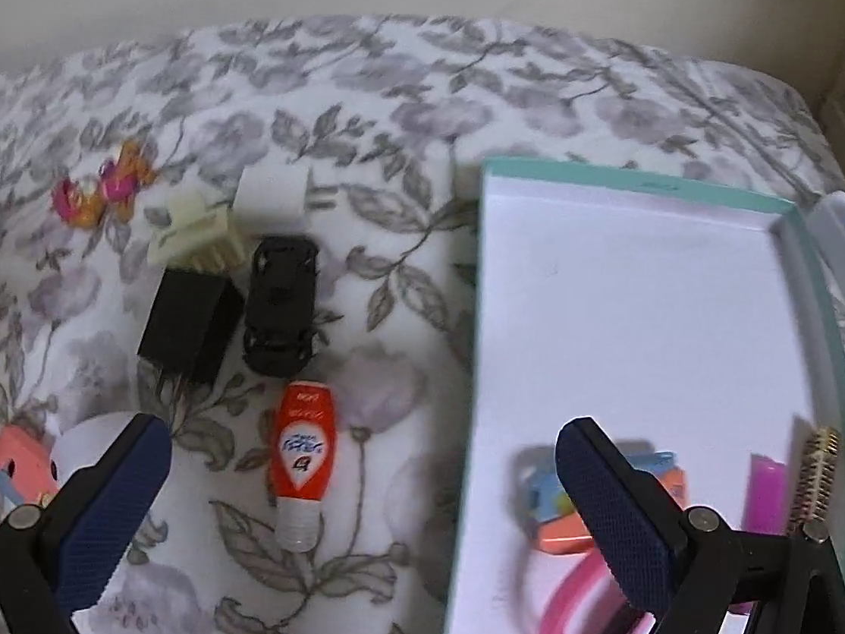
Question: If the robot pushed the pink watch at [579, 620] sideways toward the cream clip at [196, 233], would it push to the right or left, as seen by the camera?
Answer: left

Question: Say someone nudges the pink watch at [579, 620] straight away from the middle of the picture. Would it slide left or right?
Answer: right

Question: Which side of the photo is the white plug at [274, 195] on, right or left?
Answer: left

